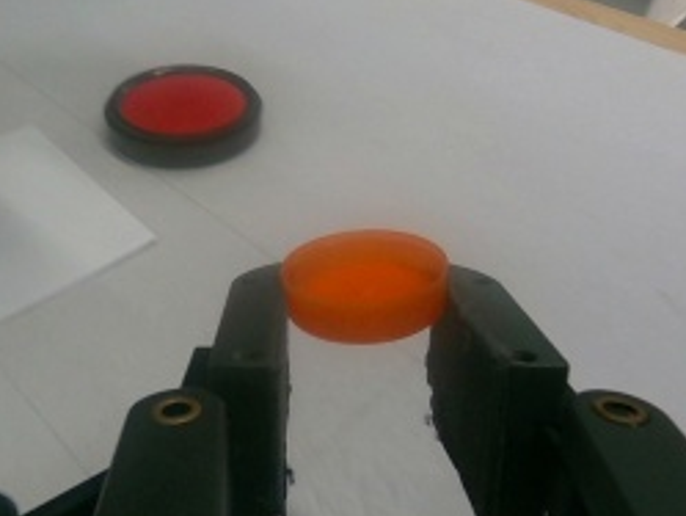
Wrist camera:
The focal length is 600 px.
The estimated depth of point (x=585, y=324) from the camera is 0.203 meters.
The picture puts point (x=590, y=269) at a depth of 0.223 meters.
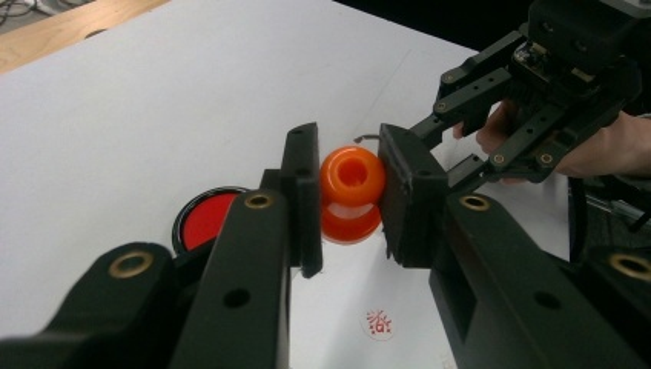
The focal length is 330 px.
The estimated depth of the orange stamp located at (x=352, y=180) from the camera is 0.101 meters.
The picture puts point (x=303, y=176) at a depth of 0.077 meters.
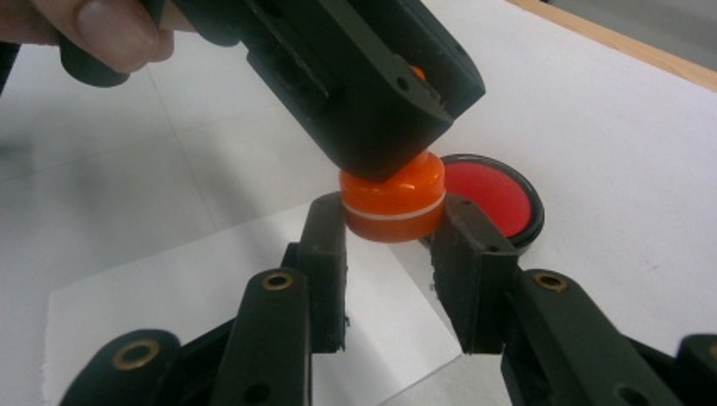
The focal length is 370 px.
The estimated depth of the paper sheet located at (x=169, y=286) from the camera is 0.165 meters.
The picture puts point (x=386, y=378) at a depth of 0.142 meters.
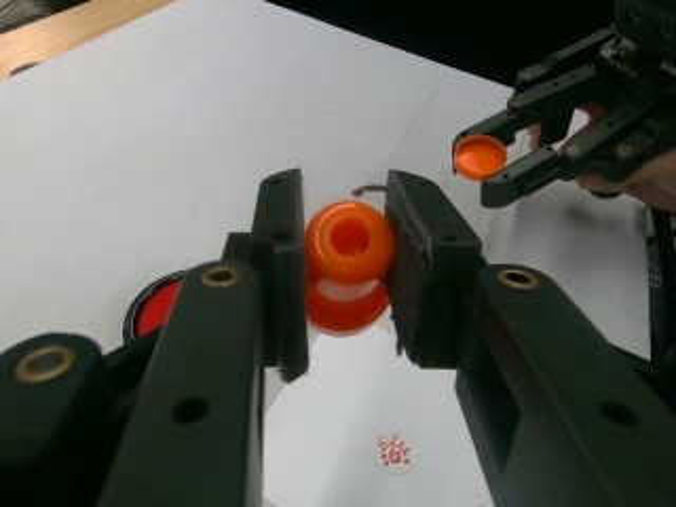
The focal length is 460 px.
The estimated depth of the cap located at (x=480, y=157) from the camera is 0.252 meters.
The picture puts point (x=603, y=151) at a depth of 0.239 meters.
